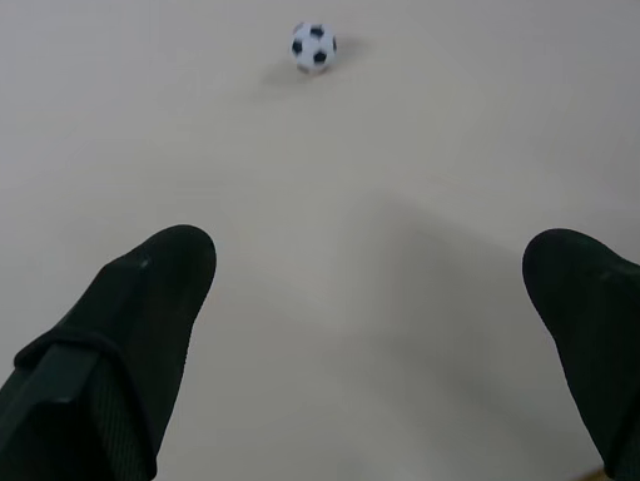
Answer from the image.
Prompt: Point to the soccer ball, then give the depth in centimeters. If something is missing from the image, reply "null".
Response: (312,48), 24.7 cm

Prompt: Distance of the spot at (373,56) from the lens? In centimeters, please.
Response: About 23.8 cm from the camera.

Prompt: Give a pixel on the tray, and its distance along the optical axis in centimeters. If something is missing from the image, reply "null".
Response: null

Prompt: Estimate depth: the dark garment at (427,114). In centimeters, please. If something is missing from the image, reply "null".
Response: null

